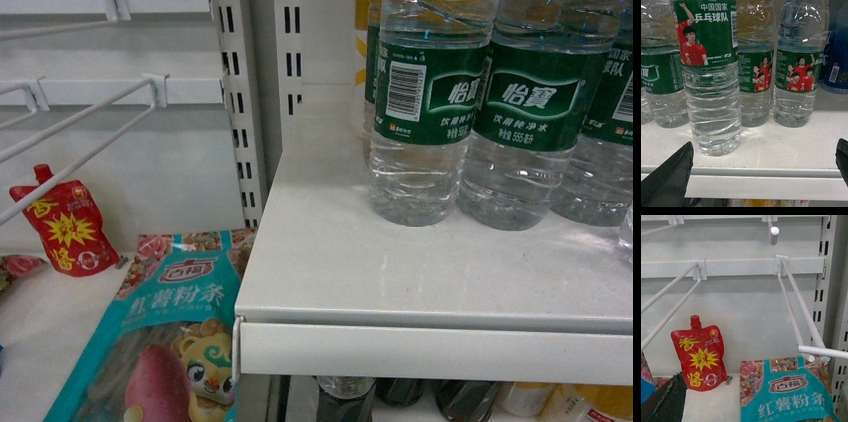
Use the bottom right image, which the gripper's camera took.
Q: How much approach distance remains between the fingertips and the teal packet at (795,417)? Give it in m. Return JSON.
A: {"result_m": 0.221}
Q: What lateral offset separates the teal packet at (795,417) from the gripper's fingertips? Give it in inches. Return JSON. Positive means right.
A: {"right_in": 1.8}
